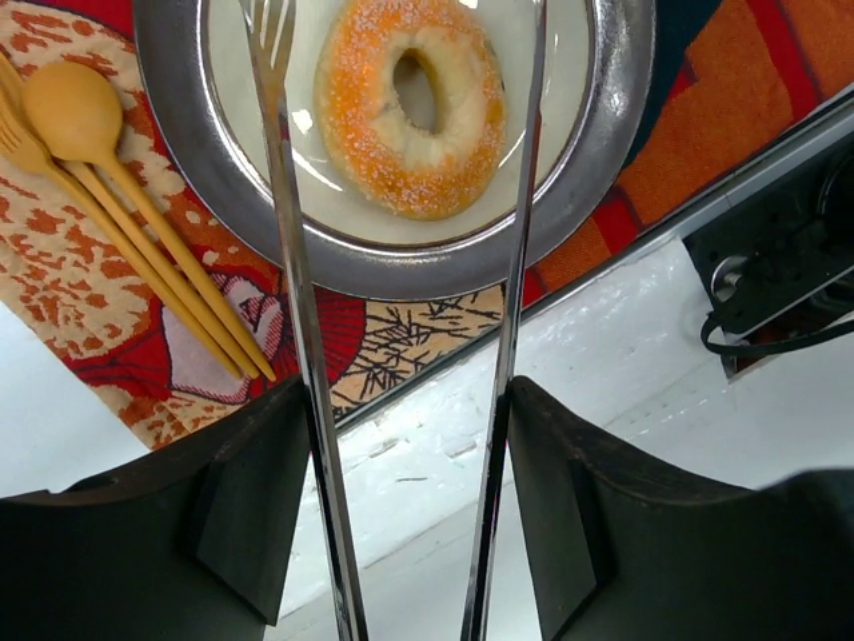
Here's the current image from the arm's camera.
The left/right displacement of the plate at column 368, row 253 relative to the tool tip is 2 centimetres to the left.
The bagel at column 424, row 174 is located 11 centimetres from the end effector's fingertips.
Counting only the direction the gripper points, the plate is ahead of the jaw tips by 11 centimetres.
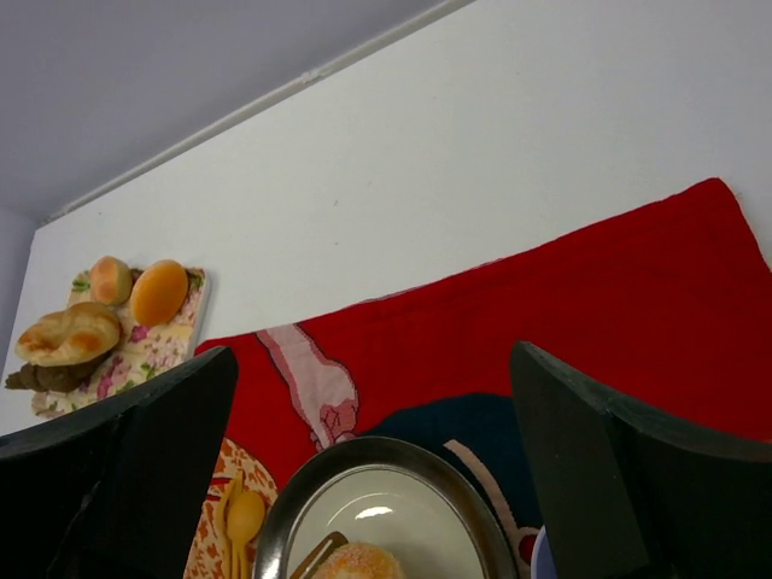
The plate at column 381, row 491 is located 27 centimetres from the end effector's fingertips.
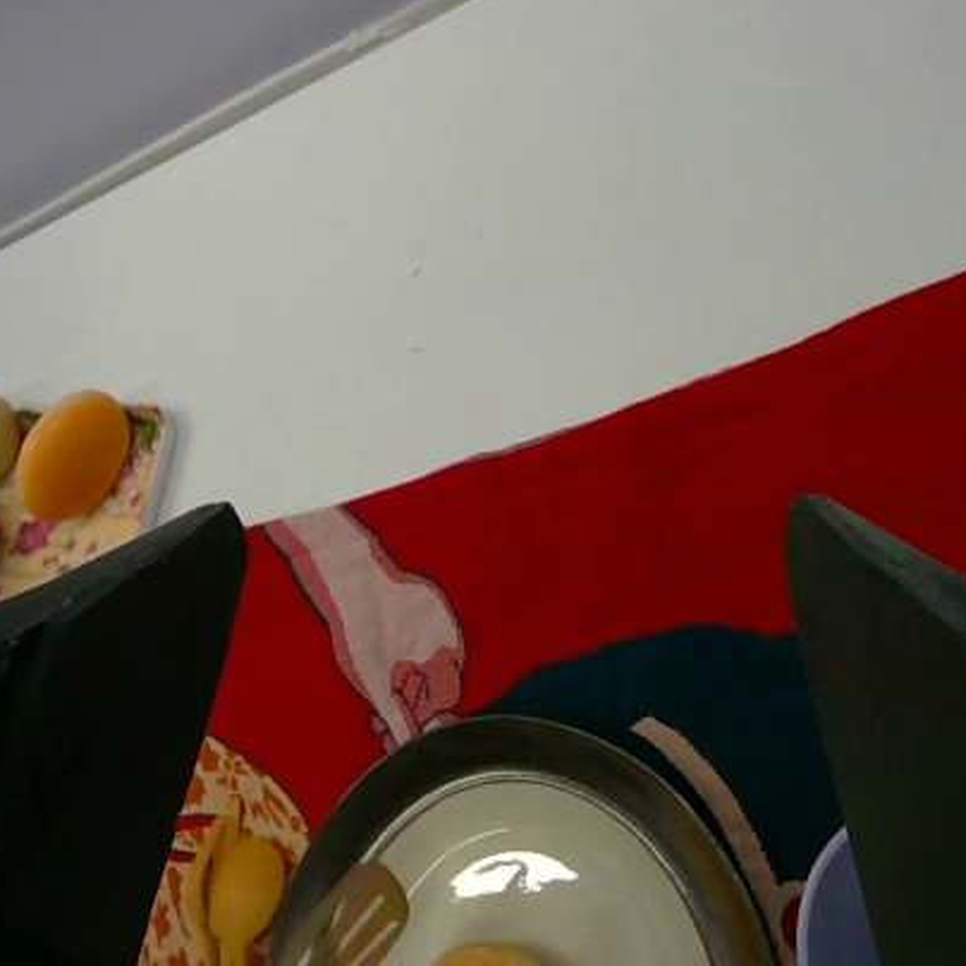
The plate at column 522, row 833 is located 28 centimetres from the end effector's fingertips.
